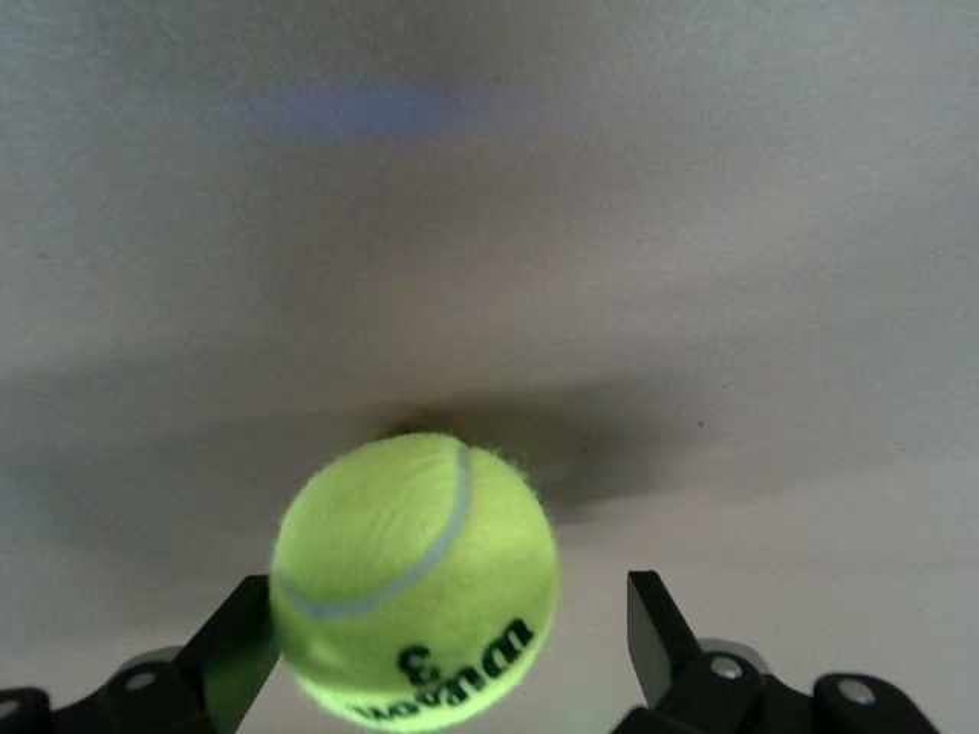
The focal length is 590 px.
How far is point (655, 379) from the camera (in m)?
0.153
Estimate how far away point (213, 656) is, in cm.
11.4
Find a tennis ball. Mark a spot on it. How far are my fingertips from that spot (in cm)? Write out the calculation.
Where the fingertips would meet: at (454, 584), depth ≈ 16.4 cm
Tennis ball: at (413, 580), depth ≈ 11.6 cm
Forward = object depth - fingertip depth = 11.6 - 16.4 = -4.8 cm
Right of the fingertips ≈ -0.5 cm
Down from the fingertips ≈ -1.8 cm
Total distance = √(forward² + right² + down²) = √((-4.8)² + (-0.5)² + (-1.8)²) = 5.2 cm
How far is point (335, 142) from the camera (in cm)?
11.8
